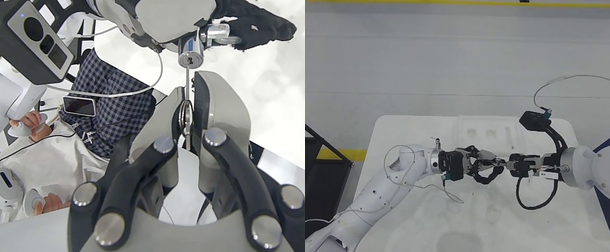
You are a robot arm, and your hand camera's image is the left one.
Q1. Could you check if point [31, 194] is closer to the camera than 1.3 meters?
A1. yes

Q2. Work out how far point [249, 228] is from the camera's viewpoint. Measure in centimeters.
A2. 6.1 centimeters

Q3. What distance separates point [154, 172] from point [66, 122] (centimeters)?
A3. 93.2 centimeters

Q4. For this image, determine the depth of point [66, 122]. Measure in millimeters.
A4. 948 millimeters

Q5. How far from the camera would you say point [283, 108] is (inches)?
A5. 15.0 inches

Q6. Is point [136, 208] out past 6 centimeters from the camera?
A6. yes

